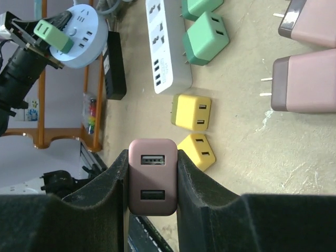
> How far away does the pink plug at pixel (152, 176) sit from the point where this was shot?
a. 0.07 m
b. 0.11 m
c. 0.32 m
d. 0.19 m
b.
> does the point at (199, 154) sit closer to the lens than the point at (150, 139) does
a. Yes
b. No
b.
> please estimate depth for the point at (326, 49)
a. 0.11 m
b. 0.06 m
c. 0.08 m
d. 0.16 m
d.
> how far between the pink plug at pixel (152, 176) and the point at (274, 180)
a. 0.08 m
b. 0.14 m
b.
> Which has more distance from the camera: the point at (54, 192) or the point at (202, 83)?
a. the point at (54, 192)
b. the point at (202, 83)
a.
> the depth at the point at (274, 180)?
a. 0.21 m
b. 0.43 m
a.
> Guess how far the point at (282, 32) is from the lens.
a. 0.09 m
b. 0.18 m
b.
